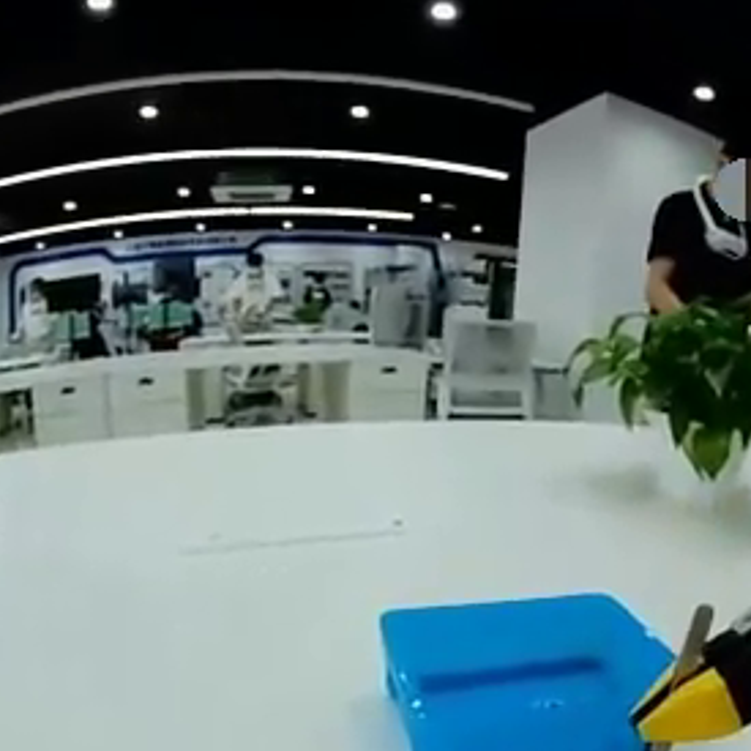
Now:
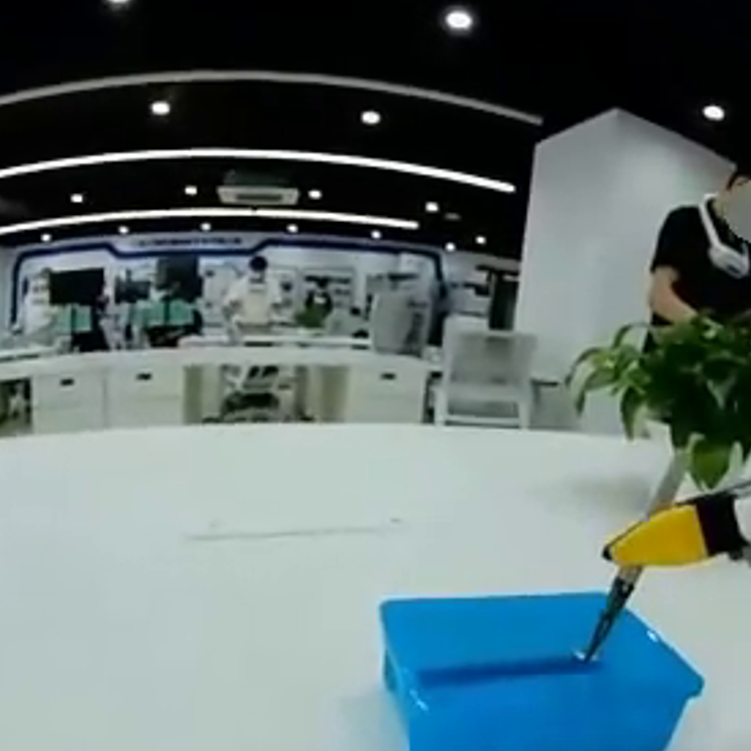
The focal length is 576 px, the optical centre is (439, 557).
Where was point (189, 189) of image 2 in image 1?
[182, 191]
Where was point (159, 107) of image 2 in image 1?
[148, 111]
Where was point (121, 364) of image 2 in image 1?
[122, 370]
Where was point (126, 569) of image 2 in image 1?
[133, 584]
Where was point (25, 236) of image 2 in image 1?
[20, 245]
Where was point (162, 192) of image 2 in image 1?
[155, 195]
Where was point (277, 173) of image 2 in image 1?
[269, 171]
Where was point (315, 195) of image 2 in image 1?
[308, 191]
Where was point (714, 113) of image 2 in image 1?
[704, 94]
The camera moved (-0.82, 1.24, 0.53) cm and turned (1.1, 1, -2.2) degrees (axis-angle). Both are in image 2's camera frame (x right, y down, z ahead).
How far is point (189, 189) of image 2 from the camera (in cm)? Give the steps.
In image 1: (182, 191)
Lens distortion: too large to triangulate
Estimated depth: about 435.9 cm
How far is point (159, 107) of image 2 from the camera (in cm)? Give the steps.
In image 1: (148, 111)
Lens distortion: too large to triangulate
Estimated depth: about 275.0 cm
